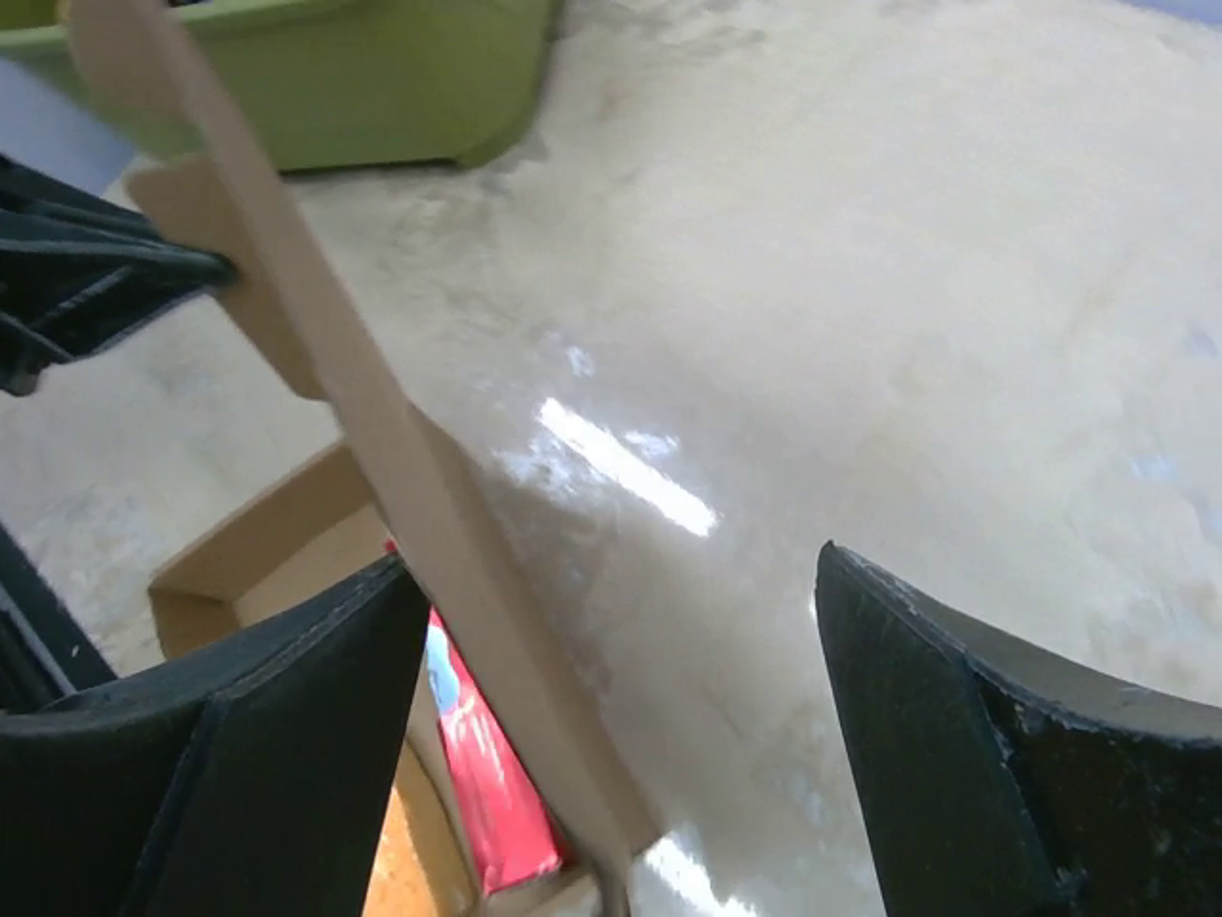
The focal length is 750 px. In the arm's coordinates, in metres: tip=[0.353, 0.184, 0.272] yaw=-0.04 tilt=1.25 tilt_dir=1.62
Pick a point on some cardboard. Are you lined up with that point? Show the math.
Cardboard: at (138, 56)
Going straight down, the gripper lands at: (763, 678)
Offset right in the picture ≈ -0.150 m
Offset up in the picture ≈ 0.165 m
Picture right, in the arm's axes = (cos(yaw), sin(yaw)) = (cos(-0.04), sin(-0.04)) = (0.999, -0.040)
Picture up, in the arm's axes = (-sin(yaw), cos(yaw)) = (0.040, 0.999)
Move = offset right × picture right + offset up × picture up = -0.150 × (0.999, -0.040) + 0.165 × (0.040, 0.999) = (-0.143, 0.171) m
New position = tip + move = (0.353, 0.184) + (-0.143, 0.171) = (0.210, 0.355) m
Distance to move = √((-0.143)² + 0.171²) = 0.223 m
Lined up (within 0.02 m)? 0.223 ≥ 0.02, so no
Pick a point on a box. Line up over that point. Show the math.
Box: at (312, 530)
Going straight down, the gripper lands at: (763, 678)
Offset right in the picture ≈ -0.267 m
Offset up in the picture ≈ 0.093 m
Picture right, in the arm's axes = (cos(yaw), sin(yaw)) = (cos(-0.04), sin(-0.04)) = (0.999, -0.040)
Picture up, in the arm's axes = (-sin(yaw), cos(yaw)) = (0.040, 0.999)
Move = offset right × picture right + offset up × picture up = -0.267 × (0.999, -0.040) + 0.093 × (0.040, 0.999) = (-0.263, 0.104) m
New position = tip + move = (0.353, 0.184) + (-0.263, 0.104) = (0.090, 0.288) m
Distance to move = √((-0.263)² + 0.104²) = 0.283 m
Lined up before moving (within 0.02 m)? 0.283 ≥ 0.02, so no
